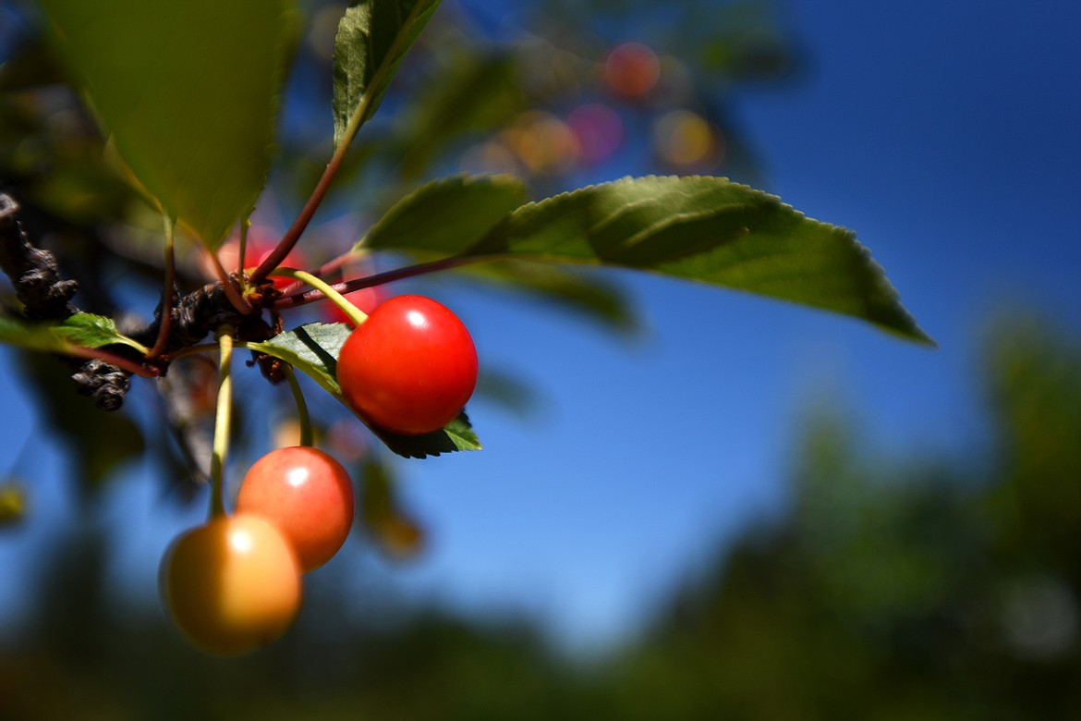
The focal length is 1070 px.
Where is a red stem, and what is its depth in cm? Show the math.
Pixel: (380, 279)
Edge pixels: (273, 305), (490, 257)
Apparent size = sqrt((490 - 273)^2 + (305 - 257)^2) = 222 px
Real size: about 3.5 cm
Distance from the camera = focal length * real size / apparent size = 1070 * 3.5 / 222 = 16.9 cm
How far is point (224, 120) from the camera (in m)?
0.137
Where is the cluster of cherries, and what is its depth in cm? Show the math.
Pixel: (310, 483)
Edge pixels: (190, 639), (450, 311)
Apparent size = sqrt((450 - 190)^2 + (639 - 311)^2) = 419 px
Real size: about 5.6 cm
Distance from the camera = focal length * real size / apparent size = 1070 * 5.6 / 419 = 14.3 cm
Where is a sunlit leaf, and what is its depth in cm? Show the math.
Pixel: (706, 246)
Edge pixels: (451, 250), (930, 340)
Apparent size = sqrt((930 - 451)^2 + (340 - 250)^2) = 487 px
Real size: about 7.5 cm
Distance from the camera = focal length * real size / apparent size = 1070 * 7.5 / 487 = 16.5 cm
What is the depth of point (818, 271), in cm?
16.1
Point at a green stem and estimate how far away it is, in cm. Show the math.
Pixel: (221, 422)
Edge pixels: (214, 518), (227, 325)
Apparent size = sqrt((227 - 214)^2 + (518 - 325)^2) = 193 px
Real size: about 2.6 cm
Distance from the camera = focal length * real size / apparent size = 1070 * 2.6 / 193 = 14.4 cm
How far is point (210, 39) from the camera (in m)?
0.128
